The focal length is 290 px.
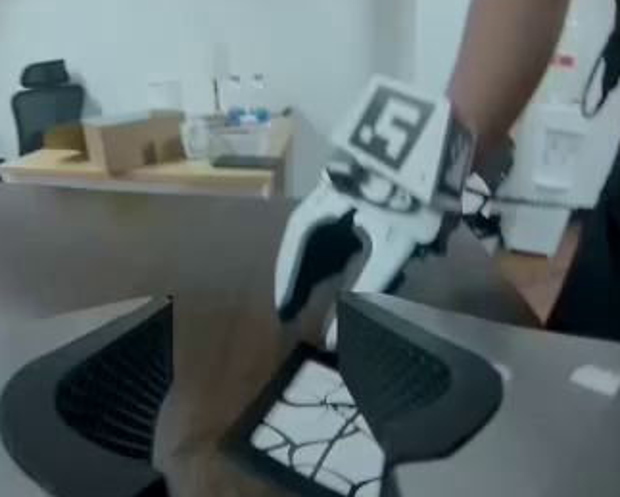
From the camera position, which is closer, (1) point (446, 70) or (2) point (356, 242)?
(2) point (356, 242)

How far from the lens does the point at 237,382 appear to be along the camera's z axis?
9.27 inches

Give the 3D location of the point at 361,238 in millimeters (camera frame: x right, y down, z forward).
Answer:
(38, -6, 216)

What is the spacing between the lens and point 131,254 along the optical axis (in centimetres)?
36.8

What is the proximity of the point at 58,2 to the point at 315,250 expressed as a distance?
7.943ft

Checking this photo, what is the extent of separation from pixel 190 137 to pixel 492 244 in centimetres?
141.8

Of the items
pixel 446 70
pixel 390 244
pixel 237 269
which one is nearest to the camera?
pixel 390 244

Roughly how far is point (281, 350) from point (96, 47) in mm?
2122

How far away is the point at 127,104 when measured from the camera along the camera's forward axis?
1.474 m

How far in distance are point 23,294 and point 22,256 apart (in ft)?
0.349

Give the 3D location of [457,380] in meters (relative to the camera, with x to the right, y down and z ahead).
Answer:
(0.031, 0.029, 0.061)

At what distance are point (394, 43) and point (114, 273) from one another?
1.703m

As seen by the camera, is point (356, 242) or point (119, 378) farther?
point (356, 242)

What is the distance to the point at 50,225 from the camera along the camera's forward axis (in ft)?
1.316

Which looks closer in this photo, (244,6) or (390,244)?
(390,244)

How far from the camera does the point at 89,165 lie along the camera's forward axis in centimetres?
67.2

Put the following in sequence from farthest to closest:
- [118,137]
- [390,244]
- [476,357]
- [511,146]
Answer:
[511,146] > [118,137] > [390,244] > [476,357]

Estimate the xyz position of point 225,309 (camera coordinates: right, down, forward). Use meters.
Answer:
(-0.087, 0.067, 0.305)

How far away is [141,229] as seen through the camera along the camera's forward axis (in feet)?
1.388

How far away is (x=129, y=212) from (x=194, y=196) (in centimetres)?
13.0

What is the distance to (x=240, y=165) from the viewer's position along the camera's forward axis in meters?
0.671

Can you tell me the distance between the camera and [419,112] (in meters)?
0.160

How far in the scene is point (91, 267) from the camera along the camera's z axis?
332 mm
